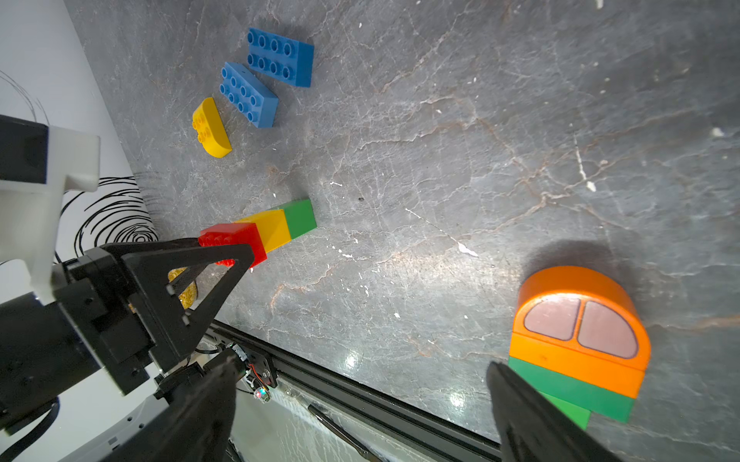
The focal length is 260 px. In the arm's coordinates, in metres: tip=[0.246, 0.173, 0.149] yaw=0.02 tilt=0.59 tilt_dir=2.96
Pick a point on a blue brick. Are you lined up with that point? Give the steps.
Blue brick: pixel (253, 98)
Going straight down, the gripper lands at: (464, 243)
Error right in the picture ≈ -0.210 m
Error up in the picture ≈ 0.106 m
Picture right, in the arm's axes = (cos(yaw), sin(yaw)) = (cos(0.02), sin(0.02)) = (1.000, 0.020)
Picture up, in the arm's axes = (-sin(yaw), cos(yaw)) = (-0.020, 1.000)
Move = error right × picture right + error up × picture up = -0.210 × (1.000, 0.020) + 0.106 × (-0.020, 1.000) = (-0.212, 0.102) m
New position = tip + move = (0.246, 0.173) + (-0.212, 0.102) = (0.034, 0.275) m
Distance to move = √((-0.212)² + 0.102²) = 0.235 m
Lined up (within 0.02 m)? 0.235 ≥ 0.02, so no
